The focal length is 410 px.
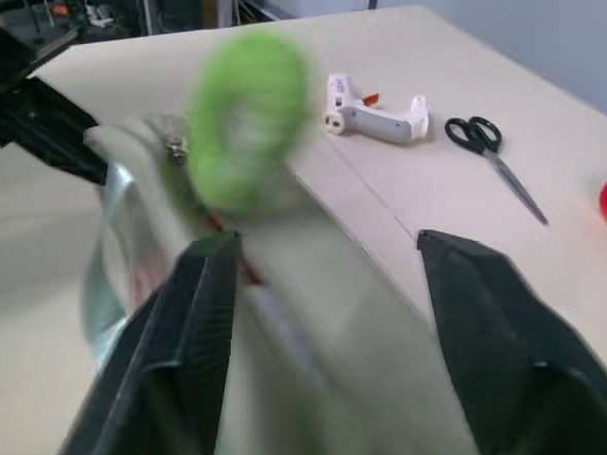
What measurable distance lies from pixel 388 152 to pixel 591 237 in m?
0.208

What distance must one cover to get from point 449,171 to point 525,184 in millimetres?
78

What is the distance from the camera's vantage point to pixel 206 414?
6.8 centimetres

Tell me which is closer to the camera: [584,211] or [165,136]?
[165,136]

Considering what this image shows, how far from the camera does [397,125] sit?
0.448 metres

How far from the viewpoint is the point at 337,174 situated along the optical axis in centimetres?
42.0

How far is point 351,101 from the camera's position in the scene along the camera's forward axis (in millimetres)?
466

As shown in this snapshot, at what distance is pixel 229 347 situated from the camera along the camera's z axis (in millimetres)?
78

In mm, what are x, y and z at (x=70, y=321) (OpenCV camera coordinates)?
(-168, 68, 285)

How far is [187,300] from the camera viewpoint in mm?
68

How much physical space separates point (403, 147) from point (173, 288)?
424 mm

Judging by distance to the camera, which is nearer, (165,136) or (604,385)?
(604,385)

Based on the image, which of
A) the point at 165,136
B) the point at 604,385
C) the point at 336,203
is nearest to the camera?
the point at 604,385

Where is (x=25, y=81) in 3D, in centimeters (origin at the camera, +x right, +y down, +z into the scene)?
(-14.9, -7.8, 20.9)

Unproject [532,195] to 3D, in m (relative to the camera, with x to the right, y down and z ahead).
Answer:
(0.232, -0.033, 0.414)

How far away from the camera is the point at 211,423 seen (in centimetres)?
7.0

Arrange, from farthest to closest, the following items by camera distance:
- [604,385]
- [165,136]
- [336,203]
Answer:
1. [336,203]
2. [165,136]
3. [604,385]

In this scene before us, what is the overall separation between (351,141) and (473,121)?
0.503ft

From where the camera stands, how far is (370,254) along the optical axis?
34.7cm

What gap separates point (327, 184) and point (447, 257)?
32.5 cm

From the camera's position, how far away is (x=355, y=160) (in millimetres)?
438

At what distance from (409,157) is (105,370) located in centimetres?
42.5
